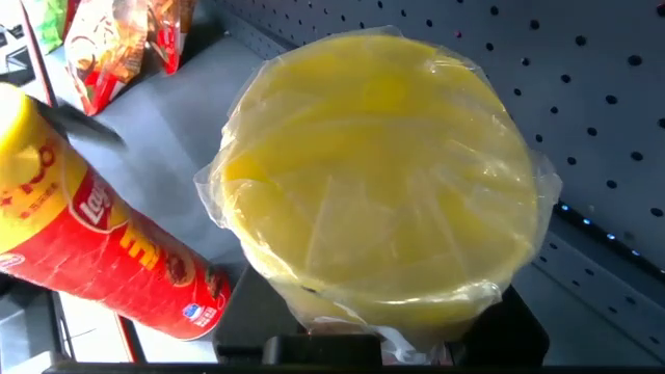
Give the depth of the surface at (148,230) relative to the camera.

8.5 in

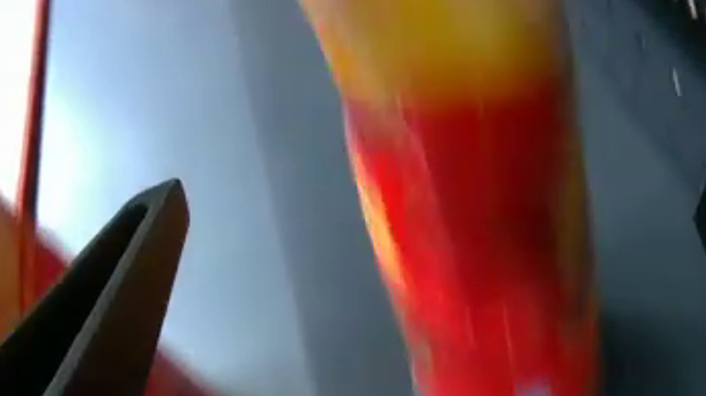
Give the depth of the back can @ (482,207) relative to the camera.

5.3 in

